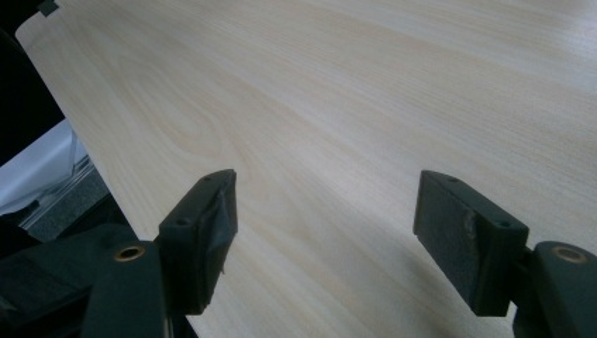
### Measure the straight-line distance from point <347, 252> to point <142, 257>. Use centimetres. Digits only.
9.3

### Measure the straight-line distance from point <107, 124> to point <535, 54>. Use centimetres. Digits only.
28.0

### Measure the straight-line distance from point <95, 86> to point <44, 175>. Use centimetres. Digits only.
112.1

